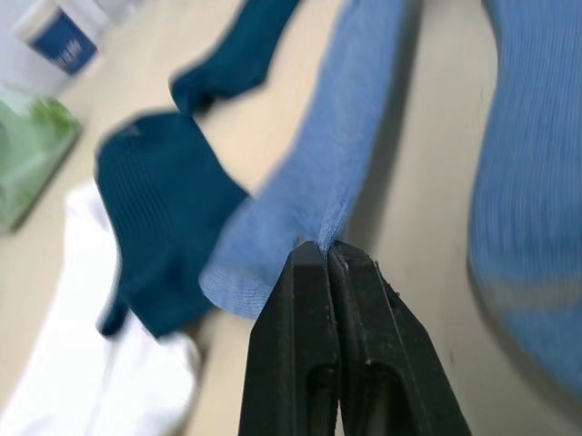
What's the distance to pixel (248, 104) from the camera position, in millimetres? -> approx. 244 mm
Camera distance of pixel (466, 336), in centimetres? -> approx. 10.0 cm
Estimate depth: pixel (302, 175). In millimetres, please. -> approx. 149 mm
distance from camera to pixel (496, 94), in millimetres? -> approx. 129 mm
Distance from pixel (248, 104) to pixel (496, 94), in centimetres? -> approx. 15.7 cm
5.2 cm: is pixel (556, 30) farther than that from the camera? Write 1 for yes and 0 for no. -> 1
